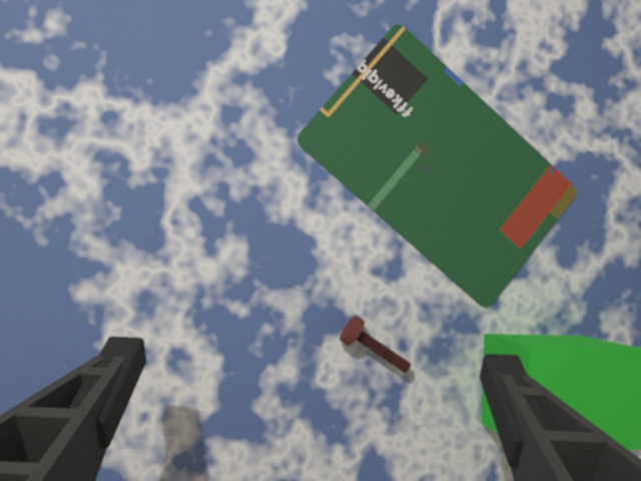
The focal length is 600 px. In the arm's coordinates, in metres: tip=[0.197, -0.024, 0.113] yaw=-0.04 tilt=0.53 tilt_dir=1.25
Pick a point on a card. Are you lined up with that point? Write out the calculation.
Card: at (438, 165)
Spot straight below the gripper: (295, 339)
Error right in the image ≈ 0.046 m
Error up in the image ≈ 0.059 m
Image right, in the arm's axes = (cos(yaw), sin(yaw)) = (cos(-0.04), sin(-0.04)) = (0.999, -0.040)
Image up, in the arm's axes = (-sin(yaw), cos(yaw)) = (0.040, 0.999)
Move = error right * image right + error up * image up = 0.046 * (0.999, -0.040) + 0.059 * (0.040, 0.999) = (0.048, 0.057) m
New position = tip + move = (0.197, -0.024) + (0.048, 0.057) = (0.245, 0.033) m
Distance to move = sqrt(0.048^2 + 0.057^2) = 0.075 m
Lined up (within 0.02 m)? 0.075 >= 0.02, so no
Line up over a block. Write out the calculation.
Block: at (581, 378)
Spot straight below the gripper: (295, 339)
Error right in the image ≈ 0.081 m
Error up in the image ≈ -0.005 m
Image right, in the arm's axes = (cos(yaw), sin(yaw)) = (cos(-0.04), sin(-0.04)) = (0.999, -0.040)
Image up, in the arm's axes = (-sin(yaw), cos(yaw)) = (0.040, 0.999)
Move = error right * image right + error up * image up = 0.081 * (0.999, -0.040) + (-0.005) * (0.040, 0.999) = (0.081, -0.008) m
New position = tip + move = (0.197, -0.024) + (0.081, -0.008) = (0.278, -0.032) m
Distance to move = sqrt(0.081^2 + (-0.008)^2) = 0.081 m
Lined up before the move (within 0.02 m)? 0.081 >= 0.02, so no
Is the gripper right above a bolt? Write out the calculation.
Bolt: at (372, 343)
Spot straight below the gripper: (295, 339)
Error right in the image ≈ 0.024 m
Error up in the image ≈ 0.000 m
Image right, in the arm's axes = (cos(yaw), sin(yaw)) = (cos(-0.04), sin(-0.04)) = (0.999, -0.040)
Image up, in the arm's axes = (-sin(yaw), cos(yaw)) = (0.040, 0.999)
Move = error right * image right + error up * image up = 0.024 * (0.999, -0.040) + 0.000 * (0.040, 0.999) = (0.024, -0.001) m
New position = tip + move = (0.197, -0.024) + (0.024, -0.001) = (0.221, -0.025) m
Distance to move = sqrt(0.024^2 + (-0.001)^2) = 0.024 m
Lined up (within 0.02 m)? 0.024 >= 0.02, so no
